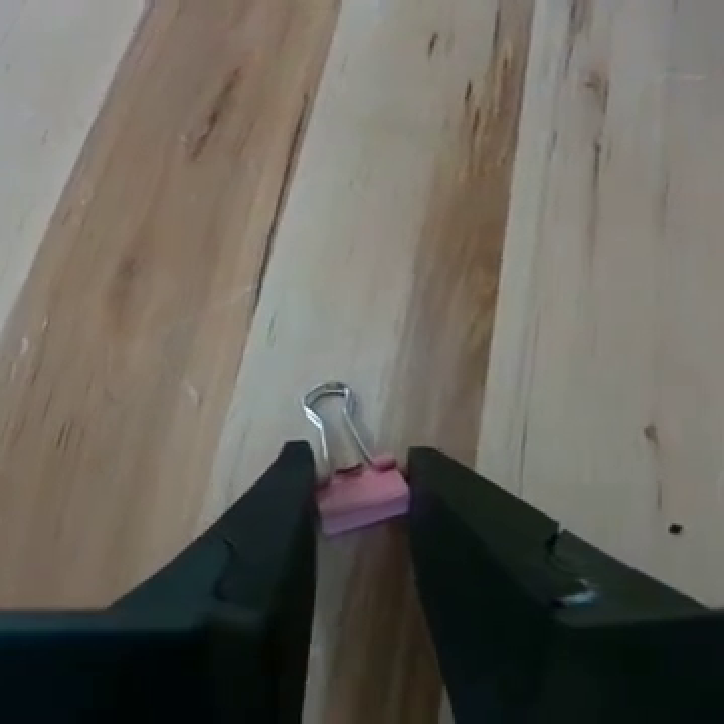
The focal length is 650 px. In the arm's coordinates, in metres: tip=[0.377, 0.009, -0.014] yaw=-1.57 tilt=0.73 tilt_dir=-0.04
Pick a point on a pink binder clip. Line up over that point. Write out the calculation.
Pink binder clip: at (360, 493)
Spot straight below the gripper: (374, 481)
Error right in the picture: about -0.003 m
Error up in the picture: about -0.002 m
Picture right, in the arm's axes = (cos(yaw), sin(yaw)) = (cos(-1.57), sin(-1.57)) = (0.001, -1.000)
Picture up, in the arm's axes = (-sin(yaw), cos(yaw)) = (1.000, 0.001)
Move = error right * picture right + error up * picture up = -0.003 * (0.001, -1.000) + (-0.002) * (1.000, 0.001) = (-0.002, 0.003) m
Goal = tip + move = (0.377, 0.009) + (-0.002, 0.003) = (0.375, 0.012) m
Distance to move = sqrt((-0.002)^2 + 0.003^2) = 0.004 m
Lined up to begin with (within 0.02 m)? 0.004 < 0.02, so yes
